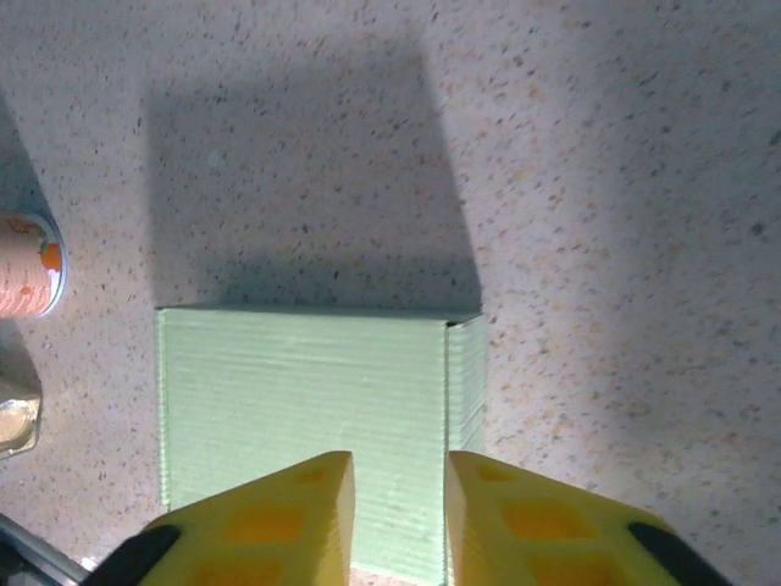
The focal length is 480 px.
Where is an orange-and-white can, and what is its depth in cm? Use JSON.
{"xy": [33, 271], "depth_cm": 30.1}
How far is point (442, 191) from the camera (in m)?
0.214
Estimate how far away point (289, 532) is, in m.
0.067
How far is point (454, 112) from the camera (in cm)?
21.0
